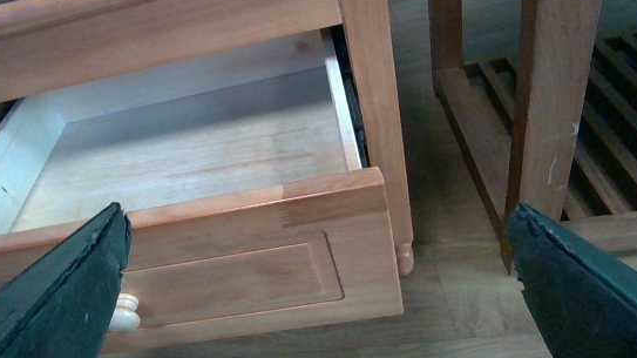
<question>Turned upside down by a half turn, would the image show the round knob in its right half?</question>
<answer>Yes.</answer>
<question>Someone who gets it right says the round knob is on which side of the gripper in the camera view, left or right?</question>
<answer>Left.</answer>
